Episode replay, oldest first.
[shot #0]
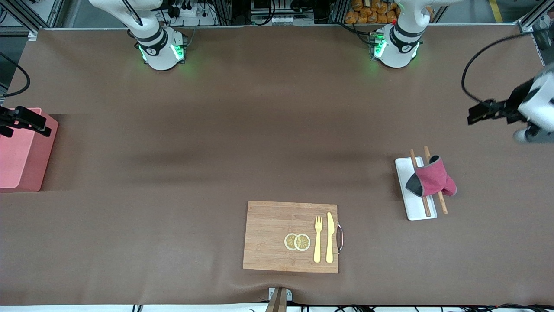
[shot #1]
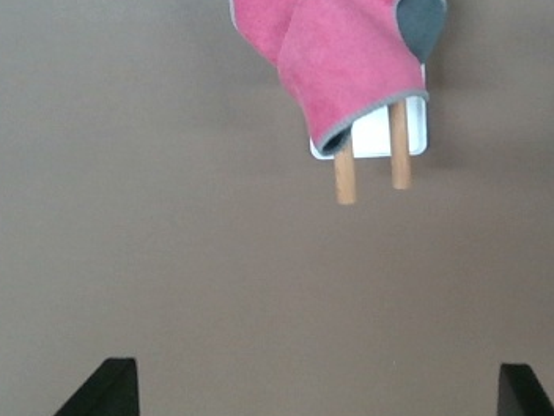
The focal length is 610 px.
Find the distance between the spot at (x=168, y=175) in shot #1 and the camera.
About 60.2 cm.
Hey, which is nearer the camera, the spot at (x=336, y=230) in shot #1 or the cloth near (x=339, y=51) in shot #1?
The cloth near (x=339, y=51) in shot #1 is closest.
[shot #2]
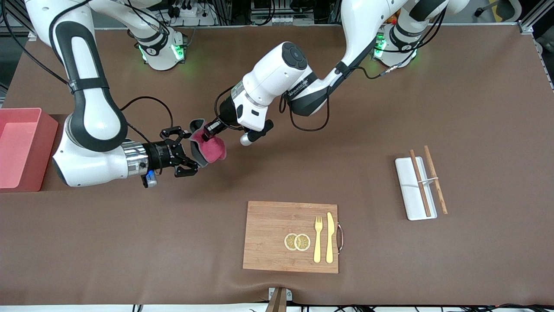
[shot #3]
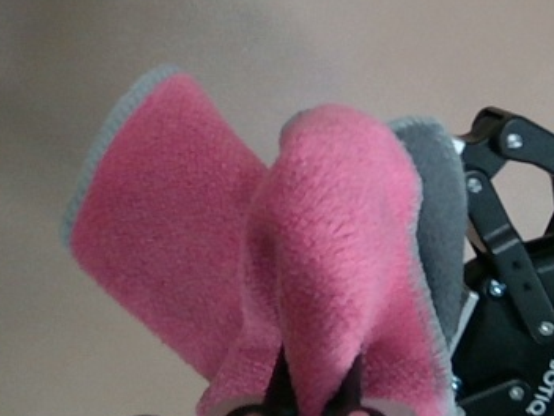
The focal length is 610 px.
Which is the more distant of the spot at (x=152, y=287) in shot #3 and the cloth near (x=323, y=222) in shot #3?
The spot at (x=152, y=287) in shot #3 is the farther one.
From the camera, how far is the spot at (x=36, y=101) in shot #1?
Somewhere near 59.6 cm.
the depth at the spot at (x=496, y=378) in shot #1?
Its depth is about 62.5 cm.
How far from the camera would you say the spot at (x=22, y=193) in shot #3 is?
43.2 cm from the camera.
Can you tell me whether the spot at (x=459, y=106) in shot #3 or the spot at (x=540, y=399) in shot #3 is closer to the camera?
It looks like the spot at (x=540, y=399) in shot #3 is nearer.
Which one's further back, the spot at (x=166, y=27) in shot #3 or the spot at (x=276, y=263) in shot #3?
That would be the spot at (x=166, y=27) in shot #3.
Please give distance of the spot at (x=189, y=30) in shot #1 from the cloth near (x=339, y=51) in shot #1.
21.6 cm
